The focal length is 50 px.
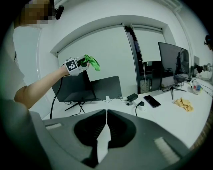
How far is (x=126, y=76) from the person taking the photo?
656mm

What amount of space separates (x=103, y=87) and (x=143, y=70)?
0.684m

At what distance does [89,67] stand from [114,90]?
472 mm

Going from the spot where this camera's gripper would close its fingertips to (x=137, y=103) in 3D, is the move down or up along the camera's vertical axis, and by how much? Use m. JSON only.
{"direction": "down", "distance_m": 0.101}

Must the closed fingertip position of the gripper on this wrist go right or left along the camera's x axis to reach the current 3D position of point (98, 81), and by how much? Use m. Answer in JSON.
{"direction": "left", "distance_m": 0.080}

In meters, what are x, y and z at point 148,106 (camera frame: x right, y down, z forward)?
(0.327, 0.178, 0.317)

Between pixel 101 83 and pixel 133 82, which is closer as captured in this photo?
pixel 101 83

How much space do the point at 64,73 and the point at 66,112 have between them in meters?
0.545

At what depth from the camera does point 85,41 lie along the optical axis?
0.581 m

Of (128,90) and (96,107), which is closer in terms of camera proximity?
(96,107)

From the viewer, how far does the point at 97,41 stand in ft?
1.869

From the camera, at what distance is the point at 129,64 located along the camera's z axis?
2.003ft

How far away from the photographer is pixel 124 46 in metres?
0.552

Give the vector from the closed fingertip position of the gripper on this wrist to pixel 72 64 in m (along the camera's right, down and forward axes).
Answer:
(-0.149, -0.141, 0.086)

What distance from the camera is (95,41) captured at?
1.875 feet

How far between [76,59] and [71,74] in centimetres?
11.0

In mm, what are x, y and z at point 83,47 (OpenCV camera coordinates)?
(-345, -549, 609)

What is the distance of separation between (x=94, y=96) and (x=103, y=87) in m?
0.140

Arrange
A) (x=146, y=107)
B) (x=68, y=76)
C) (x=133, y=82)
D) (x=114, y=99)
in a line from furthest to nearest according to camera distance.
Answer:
(x=133, y=82) → (x=114, y=99) → (x=68, y=76) → (x=146, y=107)

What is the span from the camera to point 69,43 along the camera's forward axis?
605mm

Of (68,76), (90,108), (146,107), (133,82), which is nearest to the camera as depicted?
(146,107)

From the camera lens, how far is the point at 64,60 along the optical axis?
694 mm

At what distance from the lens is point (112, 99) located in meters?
0.556

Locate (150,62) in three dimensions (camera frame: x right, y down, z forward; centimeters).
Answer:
(71.5, -36.3, 64.1)

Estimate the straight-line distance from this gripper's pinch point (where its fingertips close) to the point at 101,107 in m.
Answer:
0.403

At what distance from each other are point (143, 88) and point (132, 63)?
503 millimetres
